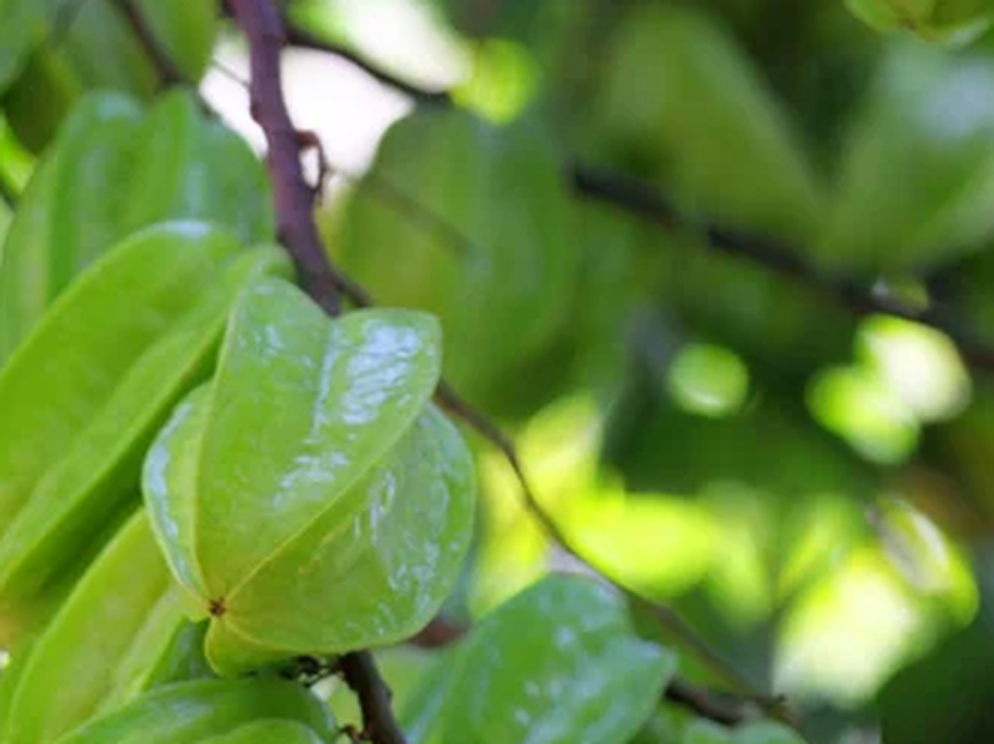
1. How wide is the shaded fruit at <311, 483>, for grasping purposes? A rough figure will do. Reply in plain English.
It's about 6 cm across.
